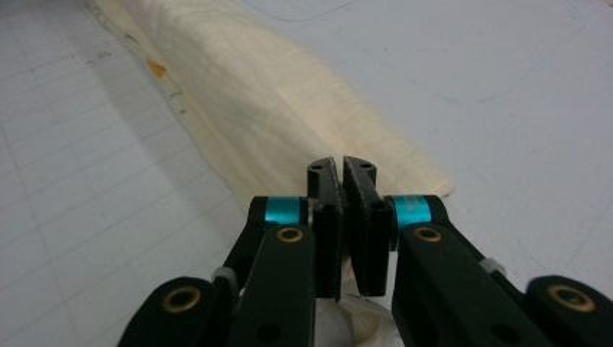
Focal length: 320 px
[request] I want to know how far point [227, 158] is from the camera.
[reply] It's about 15.3 cm away.
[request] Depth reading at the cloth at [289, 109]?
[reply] Somewhere near 12.3 cm.
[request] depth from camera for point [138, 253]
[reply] Point [138, 253] sits about 12.8 cm away.
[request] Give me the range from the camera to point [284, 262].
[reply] Close to 6.0 cm.
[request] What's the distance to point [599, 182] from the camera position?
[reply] Roughly 15.2 cm.
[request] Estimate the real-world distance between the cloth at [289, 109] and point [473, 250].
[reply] My estimate is 8.1 cm.
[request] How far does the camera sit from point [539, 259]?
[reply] Close to 12.9 cm.
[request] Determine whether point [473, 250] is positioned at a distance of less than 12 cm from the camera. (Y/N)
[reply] Y.
